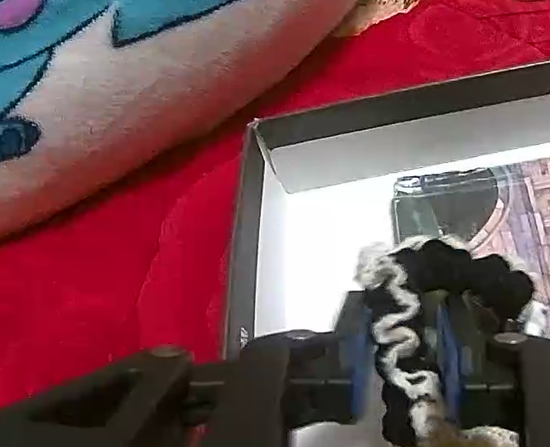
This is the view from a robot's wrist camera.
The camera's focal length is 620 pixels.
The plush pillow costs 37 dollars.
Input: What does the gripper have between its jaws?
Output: It seems to be holding a fuzzy black-and-white fabric item.
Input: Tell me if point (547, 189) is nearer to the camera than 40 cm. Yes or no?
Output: Yes
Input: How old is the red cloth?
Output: Can't tell from the photo.
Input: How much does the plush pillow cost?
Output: 37 dollars.
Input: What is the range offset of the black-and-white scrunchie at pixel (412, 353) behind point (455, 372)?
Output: 3.2 cm
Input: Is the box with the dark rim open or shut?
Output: It is open at the top, with its white inside showing.
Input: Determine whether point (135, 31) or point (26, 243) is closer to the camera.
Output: Point (135, 31)
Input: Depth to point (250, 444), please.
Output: 7.4 cm
